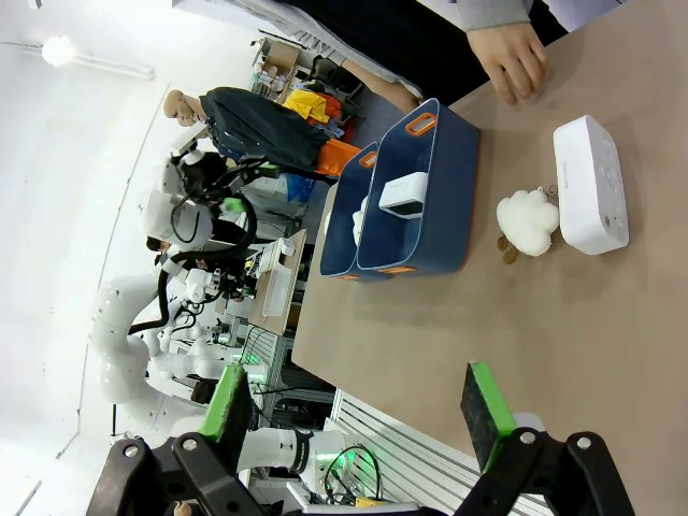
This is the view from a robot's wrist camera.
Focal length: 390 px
Operator: Would you say the spot at pixel (129, 113) or the spot at pixel (496, 361) is farther from the camera? Answer in a sentence.
Robot: For the spot at pixel (129, 113) versus the spot at pixel (496, 361), the deeper object is the spot at pixel (129, 113).
Operator: Farther one, the spot at pixel (297, 493) or the spot at pixel (282, 283)? Answer in a sentence.
Robot: Comparing how far the spot at pixel (297, 493) and the spot at pixel (282, 283) are from the camera, the farther is the spot at pixel (282, 283).
Operator: From where the camera sits, does the spot at pixel (661, 171) lie nearer than the spot at pixel (34, 427)? (yes/no)
Robot: yes
Operator: Work out how far the spot at pixel (203, 56) is from the spot at pixel (297, 493). Round it. Answer in a sentence.
Robot: The distance of the spot at pixel (203, 56) from the spot at pixel (297, 493) is about 4.4 m.
Operator: How far is it from the spot at pixel (496, 361) over to the spot at pixel (282, 283)? Round it. Answer in a sentence.
Robot: As the crow flies, the spot at pixel (496, 361) to the spot at pixel (282, 283) is 2.0 m.
Operator: How far apart, point to point, are the spot at pixel (129, 113) and the spot at pixel (34, 427)? Round it. Answer in a sentence.
Robot: Taking depth into account, the spot at pixel (129, 113) and the spot at pixel (34, 427) are 4.0 m apart.
Operator: Report the depth value at the spot at pixel (203, 56). Round it. Answer in a sentence.
Robot: The camera depth at the spot at pixel (203, 56) is 3.8 m.
